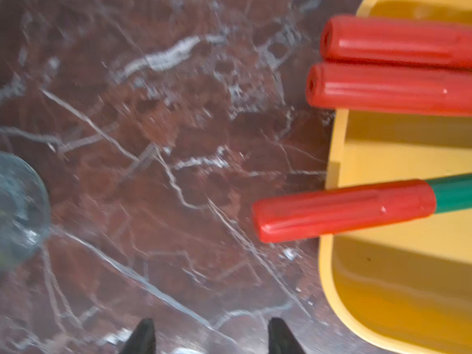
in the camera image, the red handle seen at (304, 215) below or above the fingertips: above
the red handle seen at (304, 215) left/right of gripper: right
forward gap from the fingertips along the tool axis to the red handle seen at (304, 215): 7.1 centimeters
